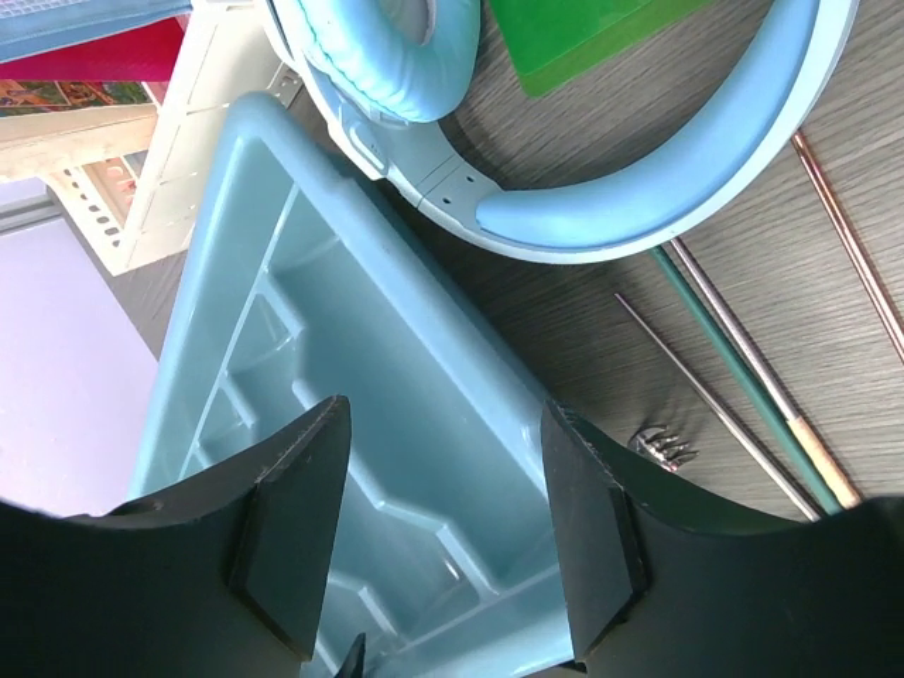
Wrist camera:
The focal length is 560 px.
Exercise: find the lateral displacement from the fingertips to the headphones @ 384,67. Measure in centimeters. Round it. left 2 cm
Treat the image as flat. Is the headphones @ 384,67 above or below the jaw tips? above
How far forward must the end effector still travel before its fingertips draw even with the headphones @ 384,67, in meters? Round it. 0.12 m
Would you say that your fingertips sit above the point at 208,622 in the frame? yes
